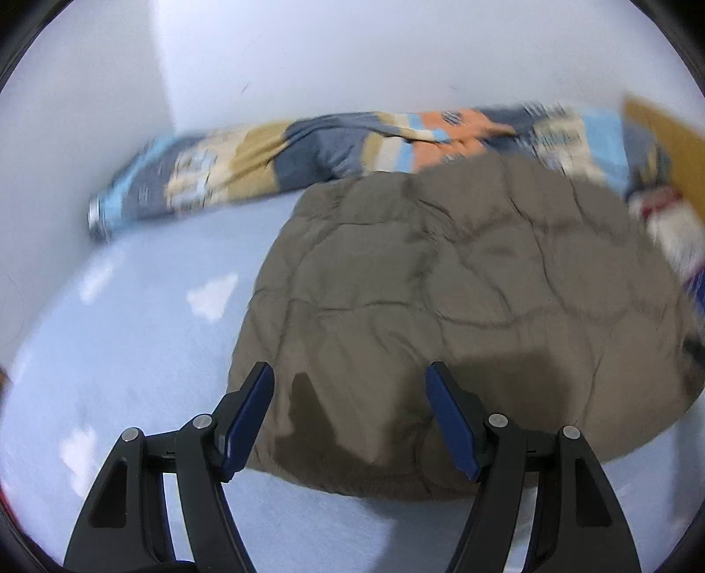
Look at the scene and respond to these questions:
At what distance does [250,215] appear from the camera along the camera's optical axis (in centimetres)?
47.7

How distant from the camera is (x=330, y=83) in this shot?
69.6 cm

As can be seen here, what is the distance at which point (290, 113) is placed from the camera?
0.776 m

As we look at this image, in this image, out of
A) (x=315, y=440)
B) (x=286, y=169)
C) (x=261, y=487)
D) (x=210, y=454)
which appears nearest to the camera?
(x=210, y=454)

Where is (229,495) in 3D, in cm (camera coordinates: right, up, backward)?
(-9.0, -14.7, -14.5)

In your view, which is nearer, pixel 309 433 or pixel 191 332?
pixel 309 433

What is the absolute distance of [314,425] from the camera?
13.5cm

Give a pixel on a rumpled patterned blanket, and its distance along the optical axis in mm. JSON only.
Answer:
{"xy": [352, 146], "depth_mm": 453}

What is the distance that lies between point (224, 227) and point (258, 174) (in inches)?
4.89

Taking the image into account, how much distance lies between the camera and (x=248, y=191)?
48.4 centimetres

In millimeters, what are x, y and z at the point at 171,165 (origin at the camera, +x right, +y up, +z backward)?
(-446, 326, -509)

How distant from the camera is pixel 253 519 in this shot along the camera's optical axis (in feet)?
0.437

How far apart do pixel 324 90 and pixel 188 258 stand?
28.71 inches

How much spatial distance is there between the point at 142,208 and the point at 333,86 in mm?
693

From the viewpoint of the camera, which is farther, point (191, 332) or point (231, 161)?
point (231, 161)

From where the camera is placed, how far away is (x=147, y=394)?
20.7 centimetres

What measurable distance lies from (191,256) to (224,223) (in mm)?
106

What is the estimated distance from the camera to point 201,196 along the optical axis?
482mm

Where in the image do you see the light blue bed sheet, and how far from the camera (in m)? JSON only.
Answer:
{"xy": [131, 352], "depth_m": 0.247}

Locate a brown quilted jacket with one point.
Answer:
(463, 308)

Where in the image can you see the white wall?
(352, 57)
